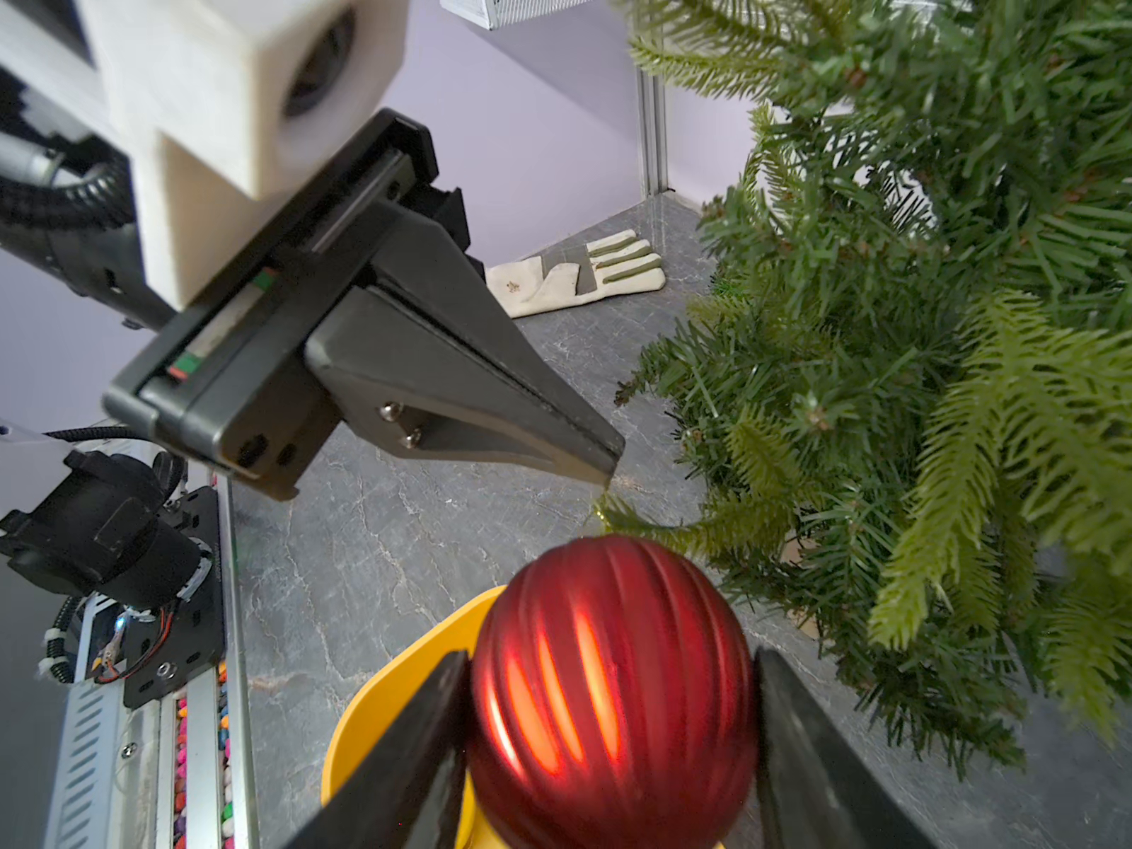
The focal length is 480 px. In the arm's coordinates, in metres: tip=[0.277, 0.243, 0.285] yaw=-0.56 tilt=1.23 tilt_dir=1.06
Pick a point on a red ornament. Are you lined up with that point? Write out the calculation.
Red ornament: pixel (610, 705)
Going straight down, the gripper lands at: (606, 684)
Error right in the picture ≈ 0.004 m
Error up in the picture ≈ -0.010 m
Picture right, in the arm's axes = (cos(yaw), sin(yaw)) = (cos(-0.56), sin(-0.56)) = (0.847, -0.531)
Picture up, in the arm's axes = (-sin(yaw), cos(yaw)) = (0.531, 0.847)
Move = error right · picture right + error up · picture up = 0.004 · (0.847, -0.531) + (-0.010) · (0.531, 0.847) = (-0.002, -0.011) m
Goal = tip + move = (0.277, 0.243) + (-0.002, -0.011) = (0.275, 0.232) m
Length of the move = √((-0.002)² + (-0.011)²) = 0.011 m
Lined up (within 0.02 m)? 0.011 < 0.02, so yes
